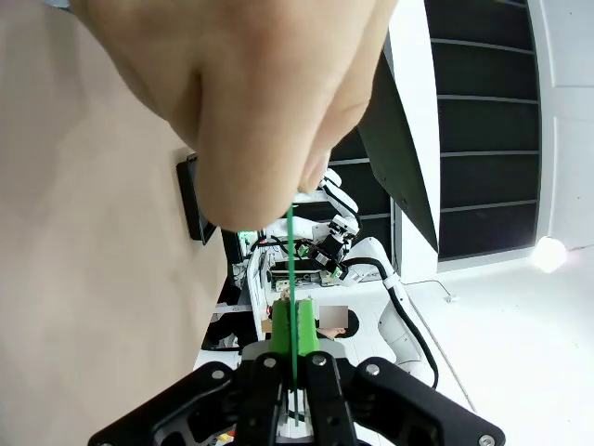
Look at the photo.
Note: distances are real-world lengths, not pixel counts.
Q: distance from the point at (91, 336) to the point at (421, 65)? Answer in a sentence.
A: I get 4.79 m.
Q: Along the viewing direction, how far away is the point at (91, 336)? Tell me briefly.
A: About 0.30 m.
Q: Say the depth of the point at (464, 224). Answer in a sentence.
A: It's about 5.02 m away.
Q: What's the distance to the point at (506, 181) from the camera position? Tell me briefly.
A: 4.77 m or so.
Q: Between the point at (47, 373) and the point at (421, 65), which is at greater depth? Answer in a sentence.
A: The point at (421, 65) is further.
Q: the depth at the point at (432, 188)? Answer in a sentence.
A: It's about 4.64 m away.
